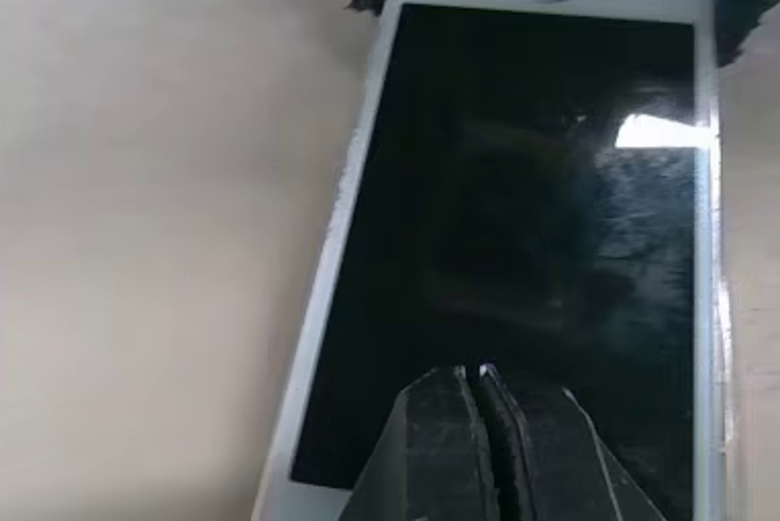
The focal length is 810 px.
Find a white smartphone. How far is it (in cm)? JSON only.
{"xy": [523, 219], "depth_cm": 11.5}
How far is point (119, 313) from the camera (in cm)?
12.5
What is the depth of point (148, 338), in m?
0.122
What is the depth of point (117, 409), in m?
0.116
